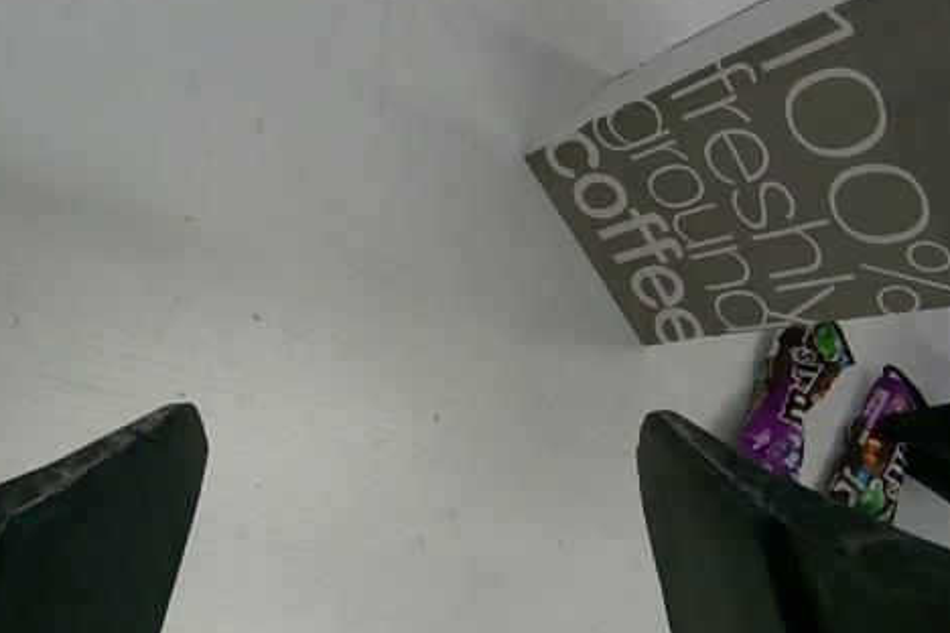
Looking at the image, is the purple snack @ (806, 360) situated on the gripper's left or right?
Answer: right
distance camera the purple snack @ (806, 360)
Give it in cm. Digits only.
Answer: 48.9
